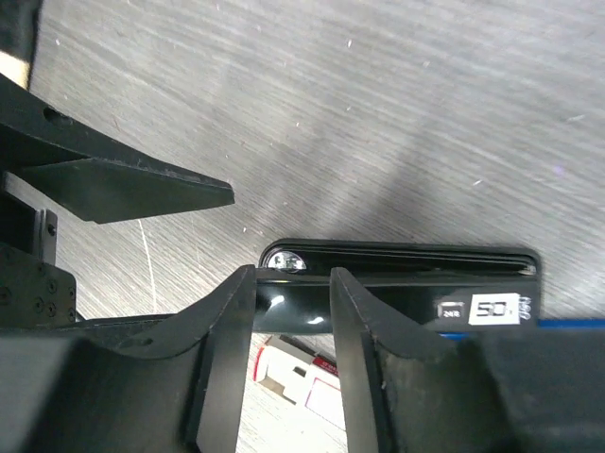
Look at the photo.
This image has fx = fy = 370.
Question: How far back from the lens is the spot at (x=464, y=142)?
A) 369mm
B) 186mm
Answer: B) 186mm

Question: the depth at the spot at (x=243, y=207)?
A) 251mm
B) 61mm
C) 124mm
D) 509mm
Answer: A) 251mm

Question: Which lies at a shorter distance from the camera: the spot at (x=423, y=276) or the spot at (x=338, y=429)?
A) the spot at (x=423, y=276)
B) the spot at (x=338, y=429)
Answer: A) the spot at (x=423, y=276)

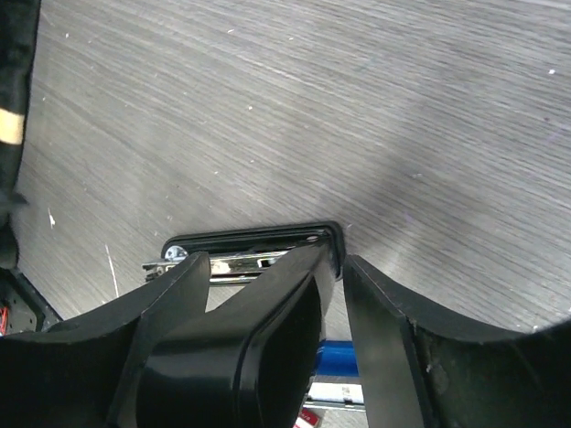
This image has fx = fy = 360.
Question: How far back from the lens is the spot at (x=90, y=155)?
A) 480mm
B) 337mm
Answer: B) 337mm

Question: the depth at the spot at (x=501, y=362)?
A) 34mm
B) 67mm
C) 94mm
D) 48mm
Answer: D) 48mm

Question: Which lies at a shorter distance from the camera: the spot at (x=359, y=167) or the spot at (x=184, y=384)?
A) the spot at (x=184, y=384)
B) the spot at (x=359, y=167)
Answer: A) the spot at (x=184, y=384)

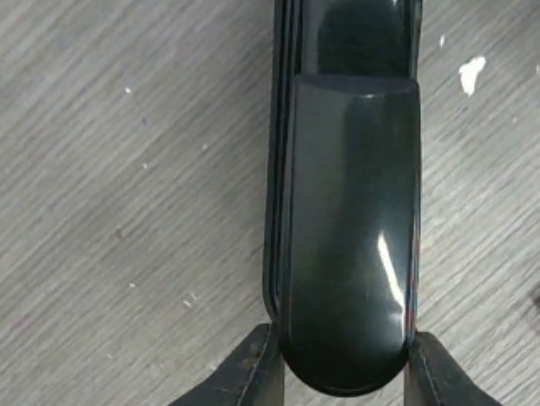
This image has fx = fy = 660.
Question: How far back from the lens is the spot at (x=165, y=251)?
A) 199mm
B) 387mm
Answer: A) 199mm

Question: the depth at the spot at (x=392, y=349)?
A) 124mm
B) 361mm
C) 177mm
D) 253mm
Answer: A) 124mm

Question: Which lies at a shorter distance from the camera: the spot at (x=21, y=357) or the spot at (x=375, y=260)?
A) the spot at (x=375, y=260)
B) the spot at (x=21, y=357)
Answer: A) the spot at (x=375, y=260)

